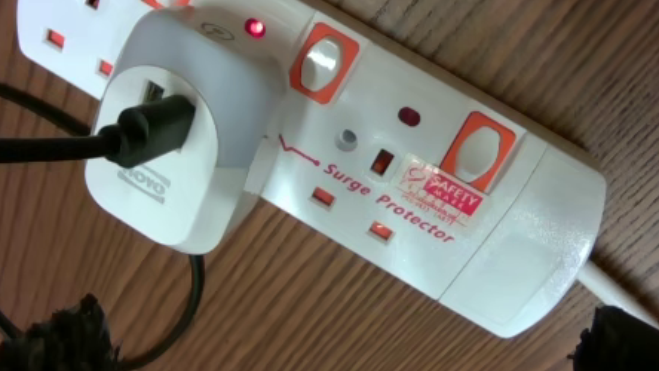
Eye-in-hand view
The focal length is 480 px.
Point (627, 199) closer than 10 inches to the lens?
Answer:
yes
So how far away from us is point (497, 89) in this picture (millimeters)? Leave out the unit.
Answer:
155
